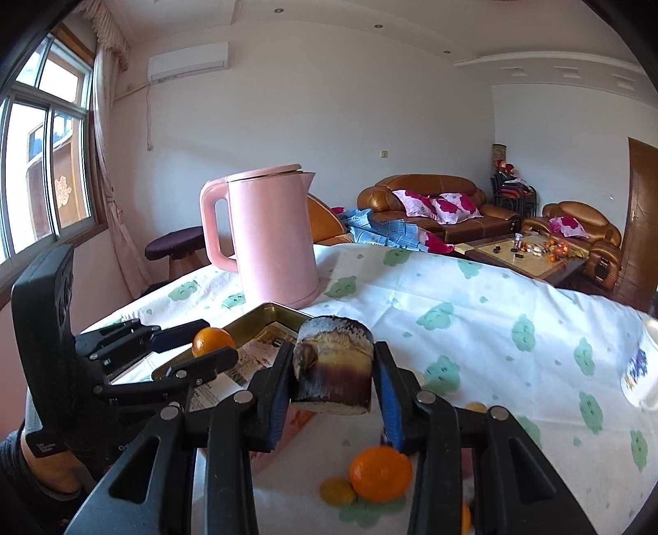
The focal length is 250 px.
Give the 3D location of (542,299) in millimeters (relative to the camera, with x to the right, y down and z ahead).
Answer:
(329, 25, 294)

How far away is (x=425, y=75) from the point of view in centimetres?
238.2

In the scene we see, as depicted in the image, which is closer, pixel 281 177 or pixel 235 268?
pixel 281 177

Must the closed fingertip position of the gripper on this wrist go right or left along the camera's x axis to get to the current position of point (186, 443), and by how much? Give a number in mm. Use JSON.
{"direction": "left", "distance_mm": 47}

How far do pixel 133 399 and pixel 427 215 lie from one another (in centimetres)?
251.0

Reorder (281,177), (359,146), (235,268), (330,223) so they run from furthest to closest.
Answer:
1. (359,146)
2. (330,223)
3. (235,268)
4. (281,177)

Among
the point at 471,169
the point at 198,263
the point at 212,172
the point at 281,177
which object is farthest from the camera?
the point at 471,169

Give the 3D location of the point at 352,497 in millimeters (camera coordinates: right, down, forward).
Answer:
(15, 160, 138)

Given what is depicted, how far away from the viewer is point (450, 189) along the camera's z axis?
9.296 feet

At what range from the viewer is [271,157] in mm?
2190

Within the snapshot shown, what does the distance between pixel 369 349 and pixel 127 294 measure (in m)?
2.43

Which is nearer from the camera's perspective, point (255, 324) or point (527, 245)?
point (255, 324)

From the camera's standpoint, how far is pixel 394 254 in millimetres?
450

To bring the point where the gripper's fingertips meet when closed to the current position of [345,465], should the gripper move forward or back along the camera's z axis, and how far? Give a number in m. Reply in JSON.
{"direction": "forward", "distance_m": 0.047}

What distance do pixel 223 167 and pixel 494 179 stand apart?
382.1 cm

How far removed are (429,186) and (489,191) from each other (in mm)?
1701

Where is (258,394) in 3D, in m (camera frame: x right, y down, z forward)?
(-0.025, 0.038, 0.078)

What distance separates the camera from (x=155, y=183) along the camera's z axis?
1.80m

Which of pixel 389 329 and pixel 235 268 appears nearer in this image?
pixel 389 329

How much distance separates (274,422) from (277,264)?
1.070 feet

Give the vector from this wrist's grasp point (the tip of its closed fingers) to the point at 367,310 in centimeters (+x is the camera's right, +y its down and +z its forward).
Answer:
(5.4, 0.6, 26.1)

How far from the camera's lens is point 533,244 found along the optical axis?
5.020 ft

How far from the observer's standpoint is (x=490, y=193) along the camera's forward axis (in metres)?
3.46

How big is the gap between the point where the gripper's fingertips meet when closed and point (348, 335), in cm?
3.2

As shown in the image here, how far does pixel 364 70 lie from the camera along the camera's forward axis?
212.1 cm

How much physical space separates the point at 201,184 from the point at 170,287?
2038 mm

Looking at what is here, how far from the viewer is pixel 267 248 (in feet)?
1.20
